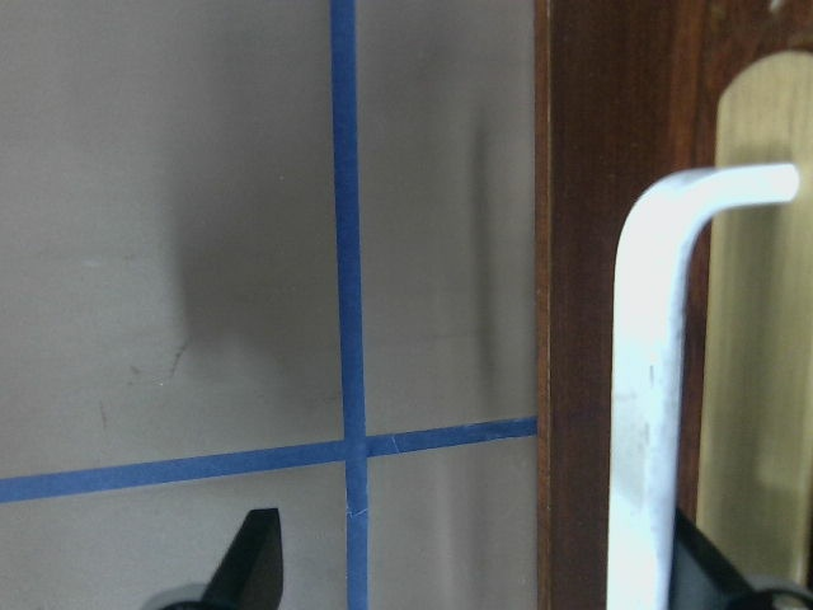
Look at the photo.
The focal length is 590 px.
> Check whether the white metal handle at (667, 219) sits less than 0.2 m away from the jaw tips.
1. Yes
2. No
1
